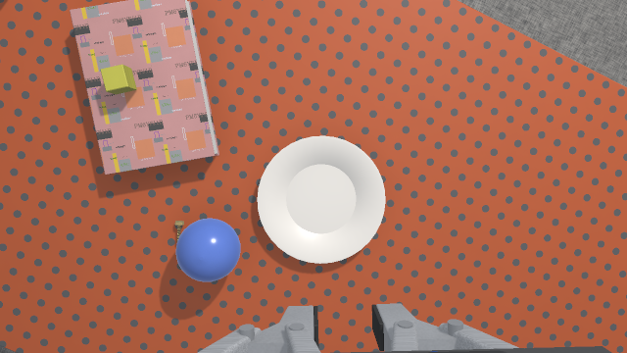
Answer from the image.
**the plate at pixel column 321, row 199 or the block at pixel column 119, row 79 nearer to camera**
The block

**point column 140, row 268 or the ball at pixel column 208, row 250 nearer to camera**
The ball at pixel column 208, row 250

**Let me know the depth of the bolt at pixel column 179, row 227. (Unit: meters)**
0.446 m

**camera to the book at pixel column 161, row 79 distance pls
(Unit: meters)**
0.413 m

